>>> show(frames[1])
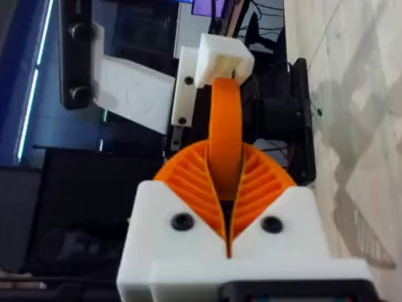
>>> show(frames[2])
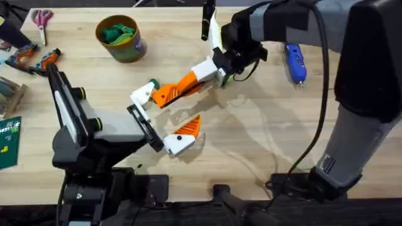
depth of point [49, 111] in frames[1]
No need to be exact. 261 centimeters
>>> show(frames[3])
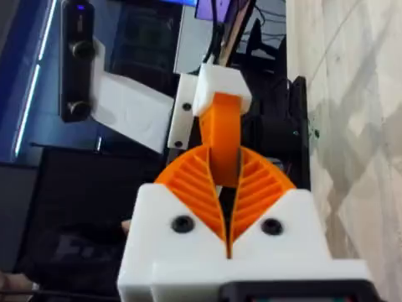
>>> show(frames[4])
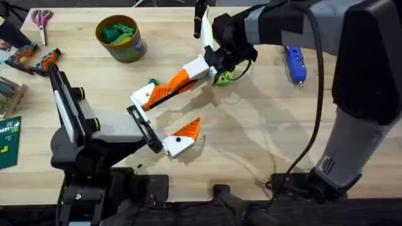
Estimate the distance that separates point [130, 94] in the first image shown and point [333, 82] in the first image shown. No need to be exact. 25 centimeters
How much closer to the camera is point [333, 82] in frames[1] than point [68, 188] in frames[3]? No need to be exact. 134 centimeters
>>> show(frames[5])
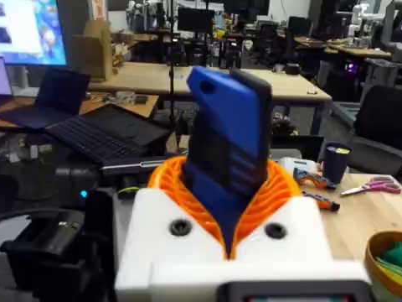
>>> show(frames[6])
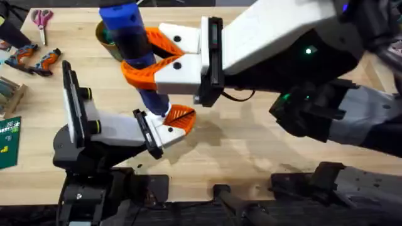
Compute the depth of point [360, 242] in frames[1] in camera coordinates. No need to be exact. 30 centimeters
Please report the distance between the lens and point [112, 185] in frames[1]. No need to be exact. 173 centimeters
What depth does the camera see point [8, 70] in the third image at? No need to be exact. 231 centimeters
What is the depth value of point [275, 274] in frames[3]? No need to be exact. 11 centimeters
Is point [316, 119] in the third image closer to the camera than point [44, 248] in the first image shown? Yes
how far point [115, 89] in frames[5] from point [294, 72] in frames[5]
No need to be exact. 142 centimeters
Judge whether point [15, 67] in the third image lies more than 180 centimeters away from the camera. Yes
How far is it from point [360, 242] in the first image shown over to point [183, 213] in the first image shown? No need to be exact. 23 centimeters
